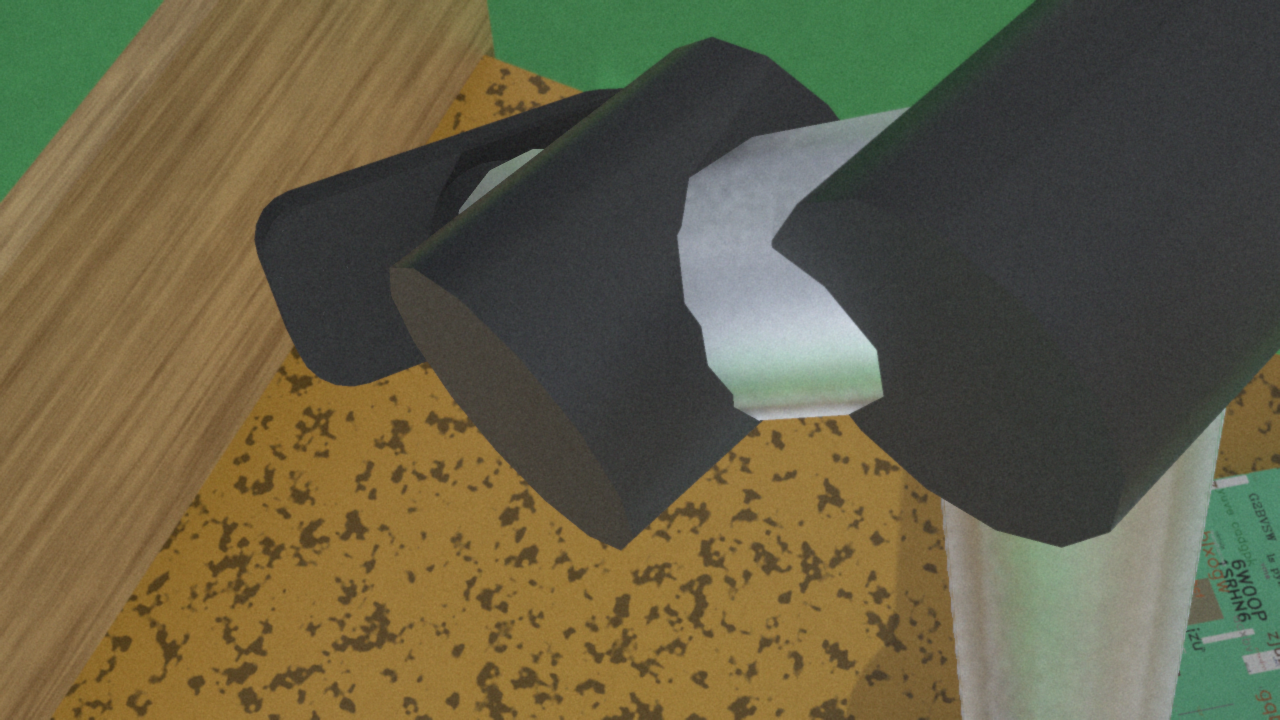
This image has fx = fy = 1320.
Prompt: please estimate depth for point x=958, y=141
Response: 19.5 centimetres

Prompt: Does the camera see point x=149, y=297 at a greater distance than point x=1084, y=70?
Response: yes

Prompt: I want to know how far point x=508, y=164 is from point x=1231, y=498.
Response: 48.8 centimetres

